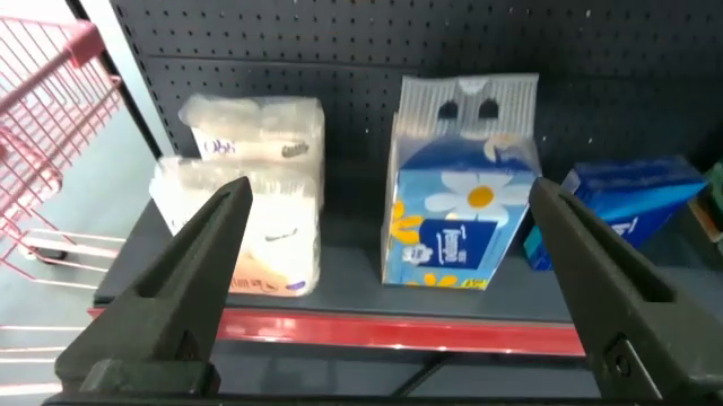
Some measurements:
Guess how far the point at (288,42) is from the lens. Use cm. Tell me briefly.
Roughly 50.2 cm.
Can you tell if the point at (522,336) is more than 110 cm away from the camera?
no
Could you work out the distance between the point at (288,42) and the point at (151,128)? Use cm. Tell me briefly.
Around 34.1 cm, point to point.
Give me the range from the camera to the point at (151,128). Use cm. Tell me briefly.
67.4 cm or so.
Depth of the point at (124,40) from the viewer? Use cm. Tell me briefly.
Roughly 54.4 cm from the viewpoint.
Check if the point at (430,93) is closer to camera than the point at (568,341).
yes
